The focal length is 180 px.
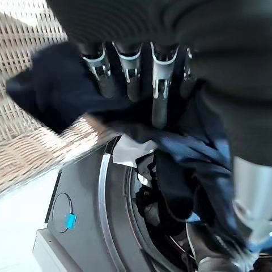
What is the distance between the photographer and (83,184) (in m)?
0.524

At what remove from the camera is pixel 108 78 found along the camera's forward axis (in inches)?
5.20

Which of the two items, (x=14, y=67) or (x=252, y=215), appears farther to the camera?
(x=14, y=67)

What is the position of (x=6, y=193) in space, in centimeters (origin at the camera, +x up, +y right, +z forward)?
(-6.2, -14.2, 19.5)

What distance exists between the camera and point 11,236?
21.90 inches

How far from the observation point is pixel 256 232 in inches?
3.26

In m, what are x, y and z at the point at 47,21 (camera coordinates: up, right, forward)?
(0.146, -0.112, 0.240)

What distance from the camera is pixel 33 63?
5.55 inches

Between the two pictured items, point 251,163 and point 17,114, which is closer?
point 251,163

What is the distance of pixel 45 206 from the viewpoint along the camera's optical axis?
617mm

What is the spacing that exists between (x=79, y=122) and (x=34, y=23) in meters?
0.137

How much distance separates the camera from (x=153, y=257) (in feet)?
1.224

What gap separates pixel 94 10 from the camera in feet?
0.207

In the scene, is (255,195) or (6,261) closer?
(255,195)

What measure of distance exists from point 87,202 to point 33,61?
0.434 metres

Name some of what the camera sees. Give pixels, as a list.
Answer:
- blue cloth (60,96)

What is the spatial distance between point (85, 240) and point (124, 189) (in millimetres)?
186

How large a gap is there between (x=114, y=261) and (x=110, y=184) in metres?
0.181
